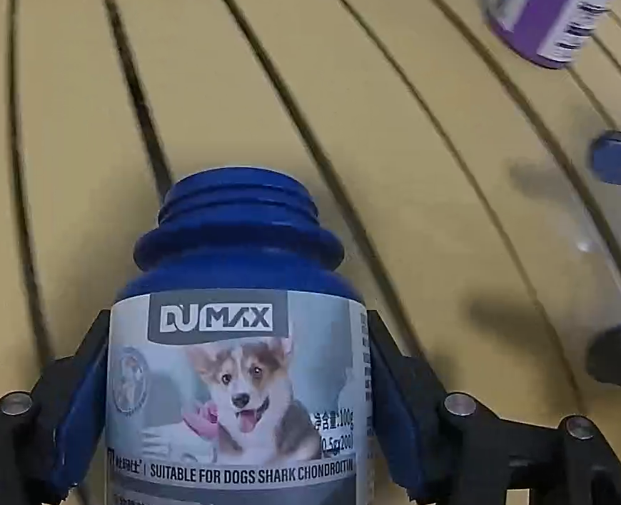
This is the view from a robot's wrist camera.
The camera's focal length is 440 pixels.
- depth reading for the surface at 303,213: 10.2 centimetres
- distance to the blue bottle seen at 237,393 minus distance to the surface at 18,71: -9.0 centimetres
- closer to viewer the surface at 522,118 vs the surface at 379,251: The surface at 379,251
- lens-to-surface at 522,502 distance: 13.0 centimetres
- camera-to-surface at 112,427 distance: 7.9 centimetres
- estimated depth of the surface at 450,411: 7.9 centimetres
